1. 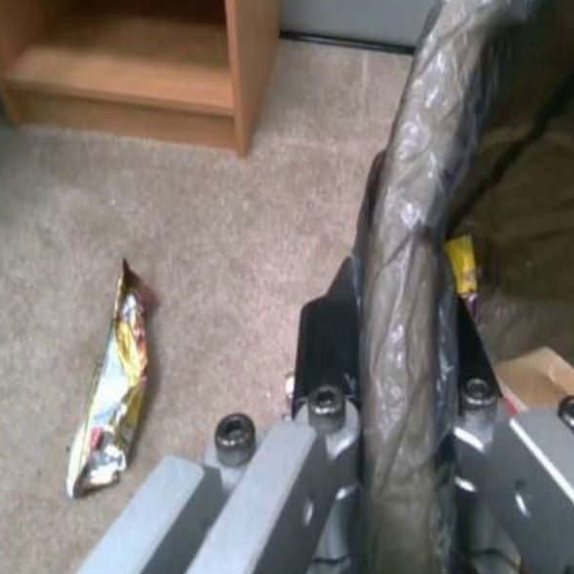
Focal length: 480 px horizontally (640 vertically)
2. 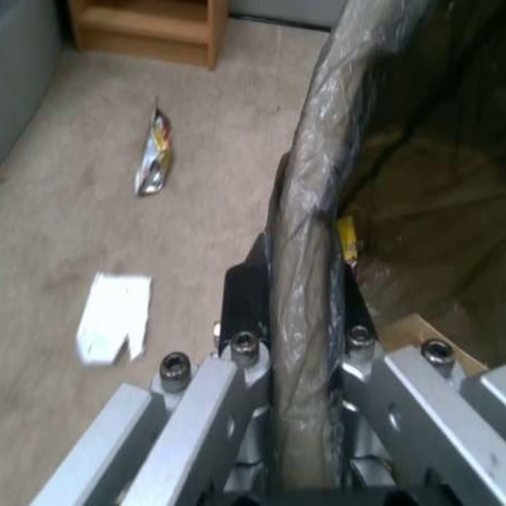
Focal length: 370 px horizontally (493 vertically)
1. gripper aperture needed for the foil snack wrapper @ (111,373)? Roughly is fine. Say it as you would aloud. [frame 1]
Six centimetres
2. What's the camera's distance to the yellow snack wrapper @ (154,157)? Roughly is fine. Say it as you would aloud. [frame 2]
Seventy-seven centimetres
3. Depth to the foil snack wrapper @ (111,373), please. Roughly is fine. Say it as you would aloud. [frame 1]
Fifty-four centimetres
